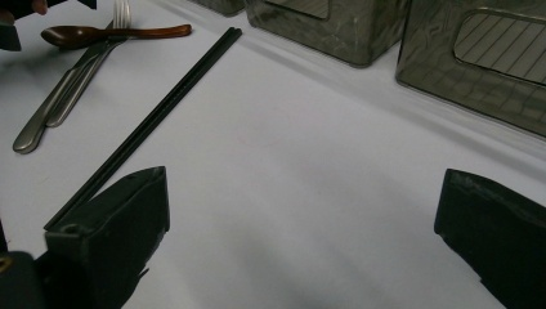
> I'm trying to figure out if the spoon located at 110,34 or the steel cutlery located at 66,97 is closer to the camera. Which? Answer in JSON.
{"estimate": "steel cutlery"}
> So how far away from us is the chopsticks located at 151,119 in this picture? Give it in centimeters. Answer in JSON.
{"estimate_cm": 22.5}
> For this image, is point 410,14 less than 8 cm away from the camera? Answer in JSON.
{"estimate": false}
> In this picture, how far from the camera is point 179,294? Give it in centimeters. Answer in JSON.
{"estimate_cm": 13.8}
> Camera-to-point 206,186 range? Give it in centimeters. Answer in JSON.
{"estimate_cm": 17.7}
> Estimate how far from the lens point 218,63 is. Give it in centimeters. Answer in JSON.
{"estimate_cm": 26.1}
